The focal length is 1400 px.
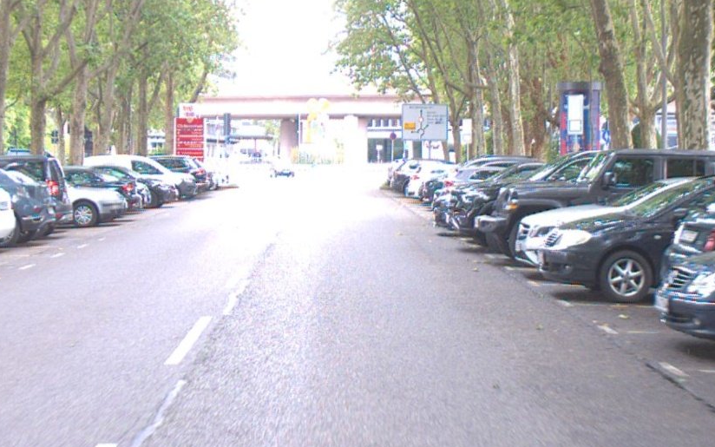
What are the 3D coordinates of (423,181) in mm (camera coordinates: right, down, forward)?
(2405, -1450, 51475)

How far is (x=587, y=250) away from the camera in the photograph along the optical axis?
1639 centimetres

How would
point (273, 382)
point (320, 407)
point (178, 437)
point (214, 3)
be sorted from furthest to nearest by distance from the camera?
point (214, 3), point (273, 382), point (320, 407), point (178, 437)

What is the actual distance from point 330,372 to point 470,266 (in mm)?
10951

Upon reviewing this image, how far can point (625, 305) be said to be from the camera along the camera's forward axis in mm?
16195

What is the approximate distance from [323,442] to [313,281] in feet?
34.1

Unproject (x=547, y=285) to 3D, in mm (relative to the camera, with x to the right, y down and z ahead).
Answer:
(2489, 770, 18358)

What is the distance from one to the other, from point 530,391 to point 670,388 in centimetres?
104

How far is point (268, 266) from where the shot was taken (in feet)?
67.7

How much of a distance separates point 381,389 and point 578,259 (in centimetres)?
681

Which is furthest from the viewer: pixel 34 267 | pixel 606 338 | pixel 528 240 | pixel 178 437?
pixel 34 267

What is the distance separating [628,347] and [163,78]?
69.2m

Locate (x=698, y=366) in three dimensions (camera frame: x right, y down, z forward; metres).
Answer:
(2.80, 1.11, 11.50)

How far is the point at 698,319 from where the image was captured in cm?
1159

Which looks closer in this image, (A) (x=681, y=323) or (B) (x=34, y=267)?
(A) (x=681, y=323)

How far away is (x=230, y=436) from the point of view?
8.12m

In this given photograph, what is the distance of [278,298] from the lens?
1595 centimetres

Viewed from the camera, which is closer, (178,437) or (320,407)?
(178,437)

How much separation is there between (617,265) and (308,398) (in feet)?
24.9

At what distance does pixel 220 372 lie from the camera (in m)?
10.4

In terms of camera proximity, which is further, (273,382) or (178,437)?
(273,382)

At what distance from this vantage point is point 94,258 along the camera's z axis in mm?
23319

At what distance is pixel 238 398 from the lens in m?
9.43
